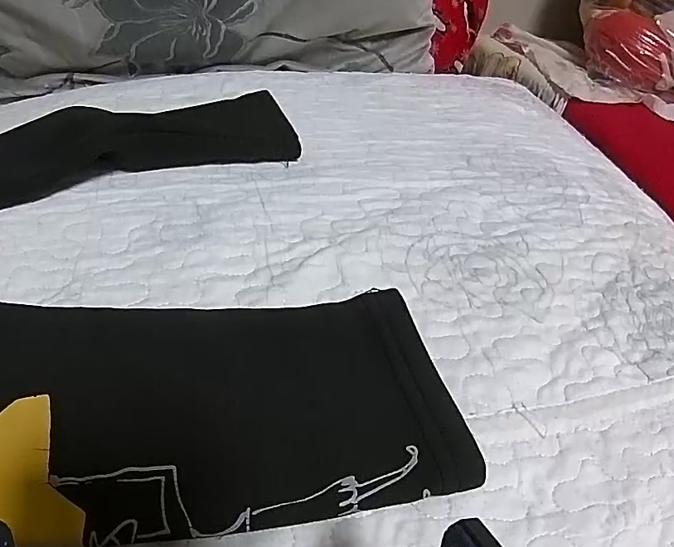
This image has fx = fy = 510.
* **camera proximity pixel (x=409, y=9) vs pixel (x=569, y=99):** Pixel (x=409, y=9)
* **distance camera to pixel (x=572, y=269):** 287 mm
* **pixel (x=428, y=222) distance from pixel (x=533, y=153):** 167 mm
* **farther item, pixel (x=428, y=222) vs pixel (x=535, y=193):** Pixel (x=535, y=193)
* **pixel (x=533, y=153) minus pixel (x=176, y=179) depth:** 92 mm
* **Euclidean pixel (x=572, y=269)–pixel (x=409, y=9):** 355 mm
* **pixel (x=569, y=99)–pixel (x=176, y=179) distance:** 587 mm
